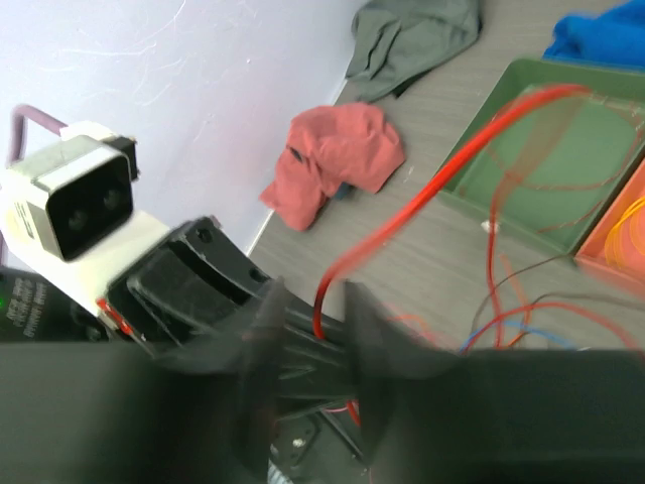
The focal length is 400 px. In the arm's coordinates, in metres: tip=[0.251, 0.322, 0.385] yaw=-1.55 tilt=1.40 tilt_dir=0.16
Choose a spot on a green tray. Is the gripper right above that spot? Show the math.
Green tray: at (583, 158)
Spot straight below the gripper: (538, 388)
Offset right in the picture: about 0.104 m
Offset up in the picture: about 0.243 m
Picture right, in the arm's axes = (cos(yaw), sin(yaw)) = (cos(-1.55), sin(-1.55)) = (0.021, -1.000)
Picture up, in the arm's axes = (-sin(yaw), cos(yaw)) = (1.000, 0.021)
Move = offset right * picture right + offset up * picture up = 0.104 * (0.021, -1.000) + 0.243 * (1.000, 0.021) = (0.245, -0.099) m
New position = tip + move = (0.251, 0.322) + (0.245, -0.099) = (0.496, 0.223) m
Length of the move = sqrt(0.245^2 + (-0.099)^2) = 0.264 m
Lined up (within 0.02 m)? 0.264 >= 0.02, so no
